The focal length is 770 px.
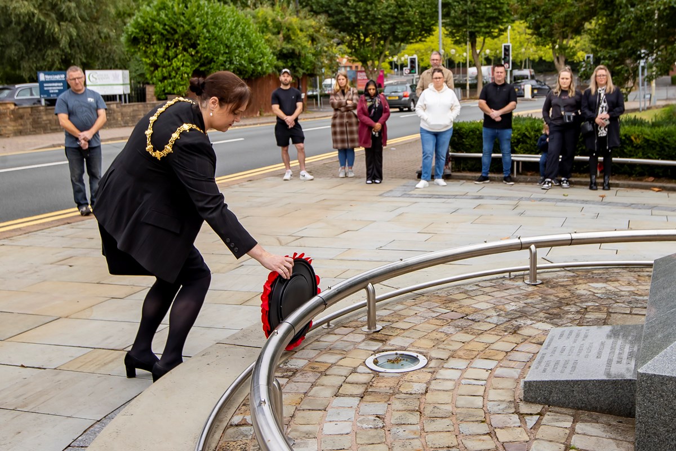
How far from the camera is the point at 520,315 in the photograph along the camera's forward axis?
5074mm

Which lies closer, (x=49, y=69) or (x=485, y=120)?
(x=485, y=120)

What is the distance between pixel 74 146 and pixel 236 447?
734 centimetres

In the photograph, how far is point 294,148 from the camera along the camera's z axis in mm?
19312

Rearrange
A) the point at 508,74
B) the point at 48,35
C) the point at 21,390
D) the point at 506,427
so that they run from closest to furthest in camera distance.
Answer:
the point at 506,427, the point at 21,390, the point at 48,35, the point at 508,74

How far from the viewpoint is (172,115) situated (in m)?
3.82

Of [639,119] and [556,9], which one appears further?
[556,9]

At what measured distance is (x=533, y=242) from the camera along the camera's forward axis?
5.34 metres

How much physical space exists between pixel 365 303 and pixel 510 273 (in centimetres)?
172

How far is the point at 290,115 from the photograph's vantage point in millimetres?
12812

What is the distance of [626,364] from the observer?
3611 millimetres

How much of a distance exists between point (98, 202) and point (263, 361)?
1469 mm

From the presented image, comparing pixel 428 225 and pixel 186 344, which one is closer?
pixel 186 344

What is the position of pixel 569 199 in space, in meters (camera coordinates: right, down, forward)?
(3.08, -0.34, 10.28)

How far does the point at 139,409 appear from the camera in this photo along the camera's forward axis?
363cm

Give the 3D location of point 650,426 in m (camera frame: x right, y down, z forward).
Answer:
(1.22, 0.78, 3.00)

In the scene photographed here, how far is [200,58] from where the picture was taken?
3334cm

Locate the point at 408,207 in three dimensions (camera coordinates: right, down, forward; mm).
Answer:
(917, -237, 10008)

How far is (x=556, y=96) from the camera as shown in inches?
442

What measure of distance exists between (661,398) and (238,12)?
3588 cm

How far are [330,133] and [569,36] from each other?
764cm

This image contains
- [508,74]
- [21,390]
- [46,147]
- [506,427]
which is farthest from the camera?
[508,74]

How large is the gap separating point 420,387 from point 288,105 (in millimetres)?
9379
